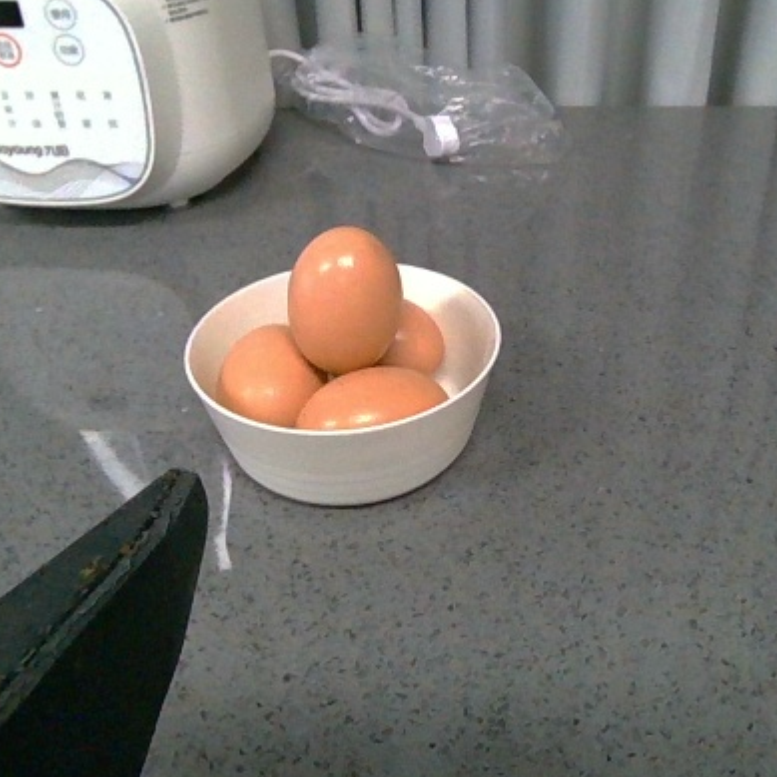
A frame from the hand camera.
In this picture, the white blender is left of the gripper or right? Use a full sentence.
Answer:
Relative to the gripper, the white blender is on the left.
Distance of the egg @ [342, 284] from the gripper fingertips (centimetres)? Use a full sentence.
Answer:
From the end effector fingertips to the egg @ [342, 284] it is 18.9 centimeters.
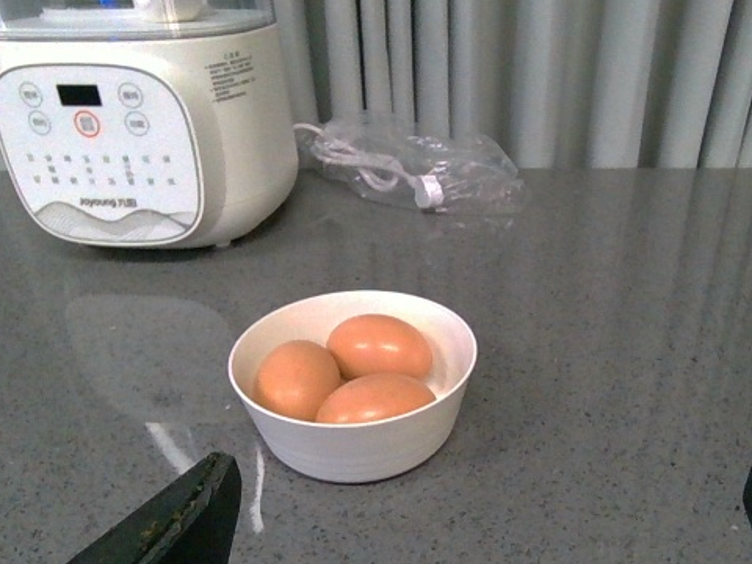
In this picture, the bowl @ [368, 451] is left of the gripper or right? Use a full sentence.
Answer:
Relative to the gripper, the bowl is on the left.
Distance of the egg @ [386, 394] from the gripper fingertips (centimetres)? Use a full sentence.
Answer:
From the end effector fingertips to the egg @ [386, 394] it is 17.6 centimeters.
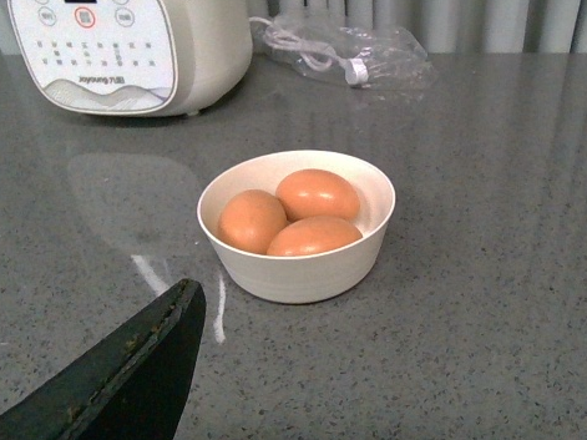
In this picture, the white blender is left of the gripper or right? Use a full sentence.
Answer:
Relative to the gripper, the white blender is on the left.
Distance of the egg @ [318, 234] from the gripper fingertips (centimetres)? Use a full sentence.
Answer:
From the end effector fingertips to the egg @ [318, 234] it is 17.6 centimeters.
